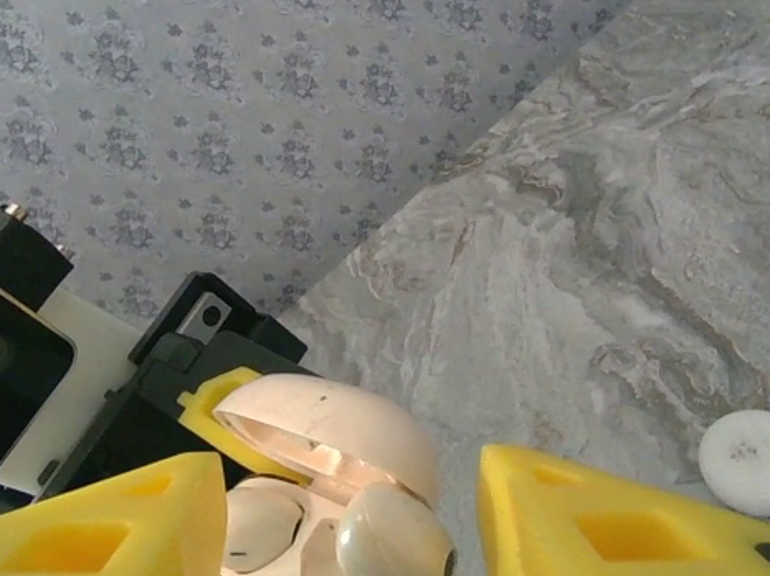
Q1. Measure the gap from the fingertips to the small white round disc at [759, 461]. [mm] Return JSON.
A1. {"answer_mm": 286}

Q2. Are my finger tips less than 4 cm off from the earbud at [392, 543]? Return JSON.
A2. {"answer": true}

